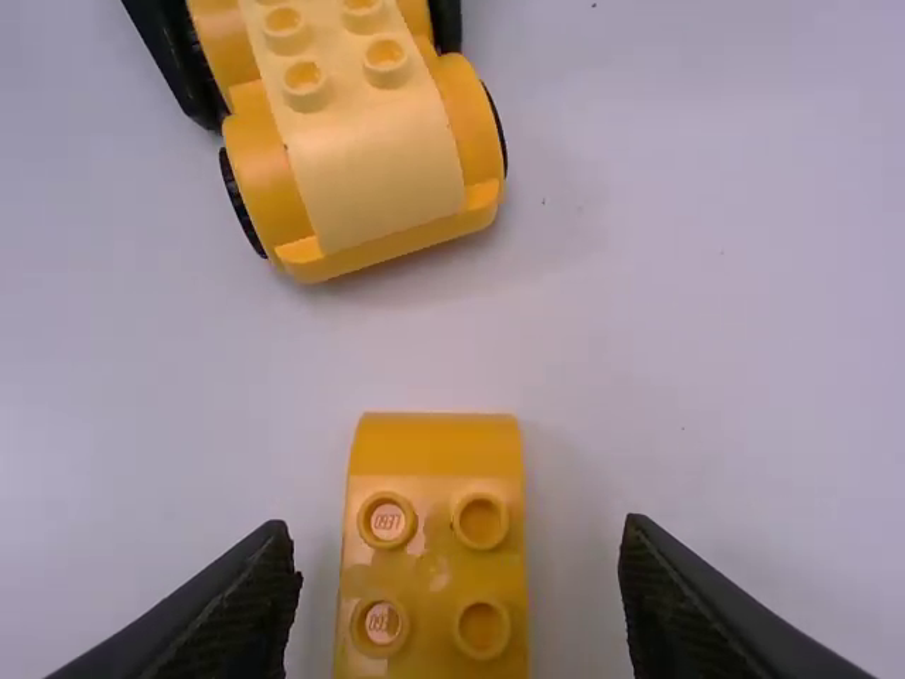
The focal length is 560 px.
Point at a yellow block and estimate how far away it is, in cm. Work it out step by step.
Location: (431, 607)
Edges: (342, 546), (523, 546)
Size in pixels = 523 − 342 = 181 px
Physical size ≈ 3.1 cm
Distance from the camera = focal length × physical size / size in pixels = 560 × 3.1 / 181 = 9.6 cm
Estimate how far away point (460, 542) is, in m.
0.094
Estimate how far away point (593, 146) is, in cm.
15.2
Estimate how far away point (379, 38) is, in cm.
10.8
